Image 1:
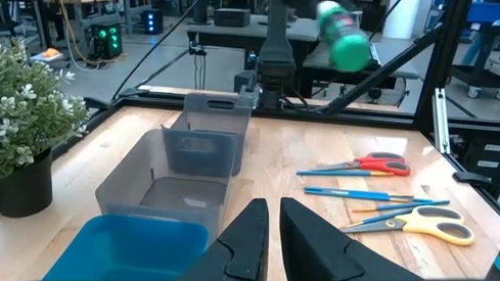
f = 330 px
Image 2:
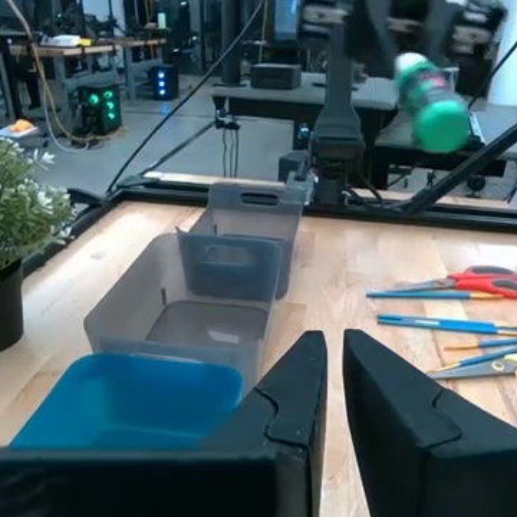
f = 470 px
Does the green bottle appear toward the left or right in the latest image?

Right

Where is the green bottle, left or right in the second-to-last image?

Right

